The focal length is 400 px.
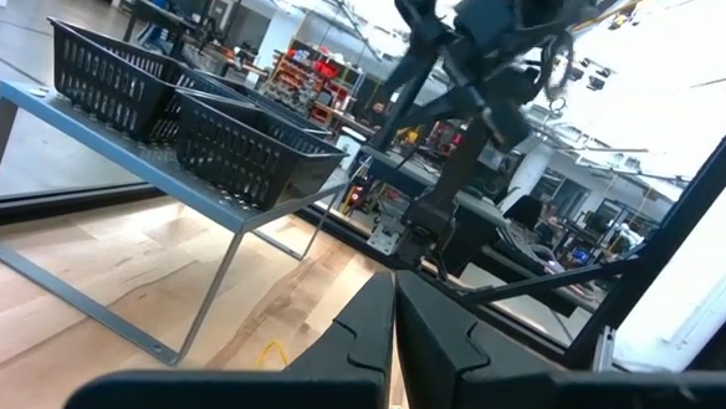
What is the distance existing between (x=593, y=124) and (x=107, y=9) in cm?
493.2

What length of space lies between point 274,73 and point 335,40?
66.0 centimetres

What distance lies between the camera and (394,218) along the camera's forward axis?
0.848 metres

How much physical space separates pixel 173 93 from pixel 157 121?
1.09 inches

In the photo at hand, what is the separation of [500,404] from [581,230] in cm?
414.7

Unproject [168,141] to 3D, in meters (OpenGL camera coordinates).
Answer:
(-0.162, 0.053, -0.333)

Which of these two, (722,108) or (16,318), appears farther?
(722,108)

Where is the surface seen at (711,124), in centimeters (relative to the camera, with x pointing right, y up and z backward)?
(284.3, 64.8, -330.8)

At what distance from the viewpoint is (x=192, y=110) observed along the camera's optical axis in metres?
0.279

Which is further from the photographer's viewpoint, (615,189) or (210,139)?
(615,189)

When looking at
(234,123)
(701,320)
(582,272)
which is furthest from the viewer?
(701,320)

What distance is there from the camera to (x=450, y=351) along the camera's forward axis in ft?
0.213

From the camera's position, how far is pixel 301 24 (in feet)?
12.120

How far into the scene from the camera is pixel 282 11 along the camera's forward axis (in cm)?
371.9

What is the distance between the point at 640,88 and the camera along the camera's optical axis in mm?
3368

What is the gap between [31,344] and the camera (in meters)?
0.266

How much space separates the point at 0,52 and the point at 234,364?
3.727m

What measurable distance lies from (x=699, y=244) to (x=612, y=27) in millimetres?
1987

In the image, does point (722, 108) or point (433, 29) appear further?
point (722, 108)

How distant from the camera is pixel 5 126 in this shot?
1.021ft

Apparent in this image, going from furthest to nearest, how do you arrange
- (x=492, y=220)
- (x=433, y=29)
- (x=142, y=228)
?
(x=492, y=220) > (x=142, y=228) > (x=433, y=29)

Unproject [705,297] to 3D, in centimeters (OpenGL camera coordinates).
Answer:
(297.8, -81.2, -348.4)

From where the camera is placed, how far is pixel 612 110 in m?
3.464
